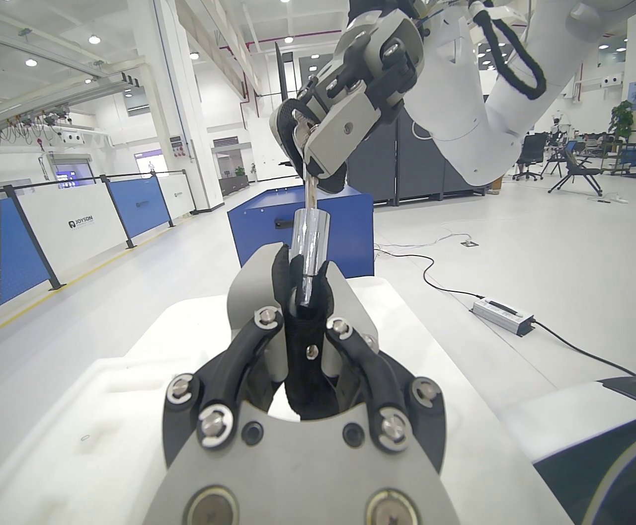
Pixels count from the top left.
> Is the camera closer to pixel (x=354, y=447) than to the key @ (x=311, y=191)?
yes
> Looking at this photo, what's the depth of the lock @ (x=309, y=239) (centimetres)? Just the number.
12.5
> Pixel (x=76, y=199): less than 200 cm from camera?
no
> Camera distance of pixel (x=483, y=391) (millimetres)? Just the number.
906
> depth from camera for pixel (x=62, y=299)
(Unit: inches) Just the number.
90.5
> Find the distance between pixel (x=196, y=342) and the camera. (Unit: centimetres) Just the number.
48.6
